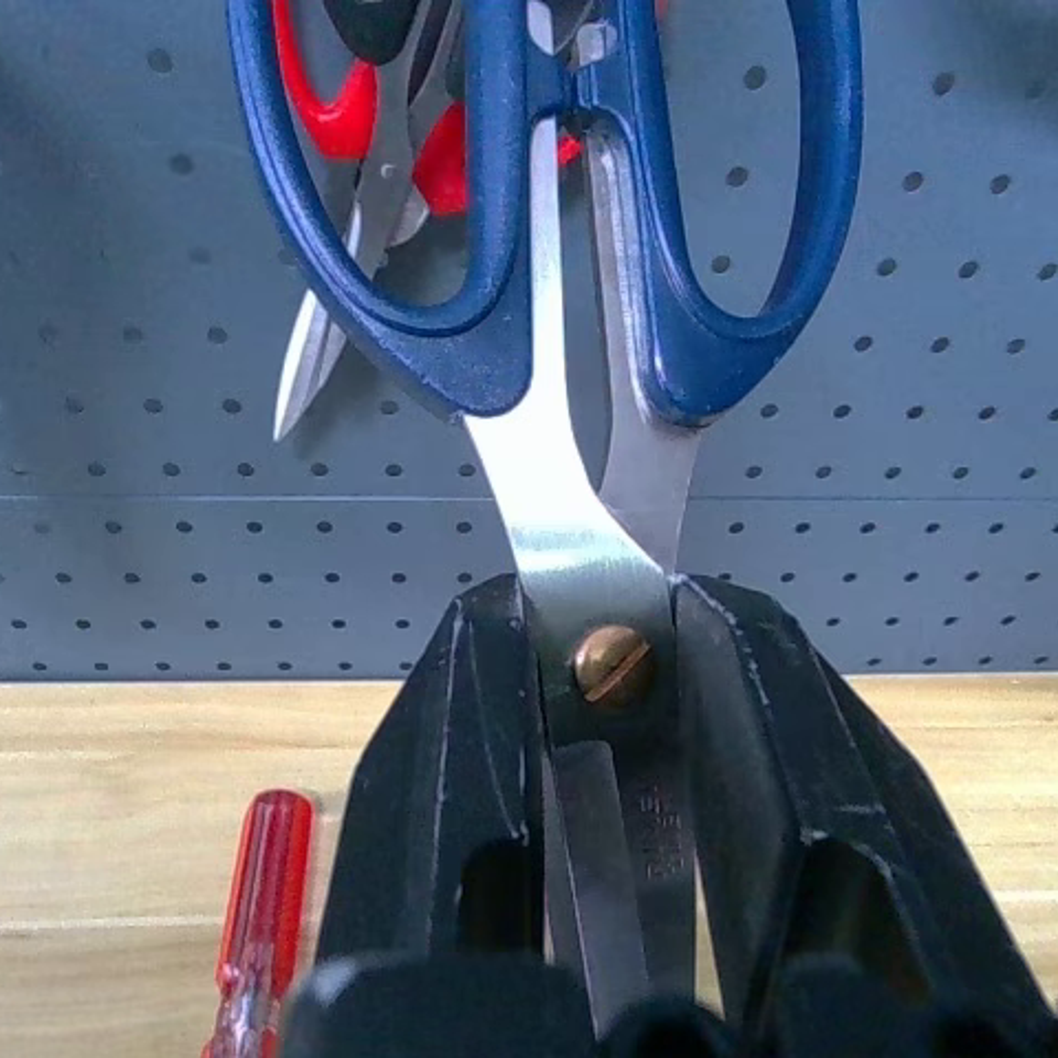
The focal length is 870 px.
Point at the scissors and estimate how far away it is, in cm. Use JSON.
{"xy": [479, 353], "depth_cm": 9.5}
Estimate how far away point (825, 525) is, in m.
0.311
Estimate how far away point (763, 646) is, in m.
0.083
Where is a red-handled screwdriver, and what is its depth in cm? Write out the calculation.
Location: (274, 849)
Opposite edges: (228, 920), (298, 931)
Span in the image = √((298 - 228)² + (931 - 920)²) = 71 px
Physical span ≈ 2.2 cm
Depth = focal length · physical span / span in the image = 870 · 2.2 / 71 = 27.0 cm
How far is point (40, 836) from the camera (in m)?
0.290
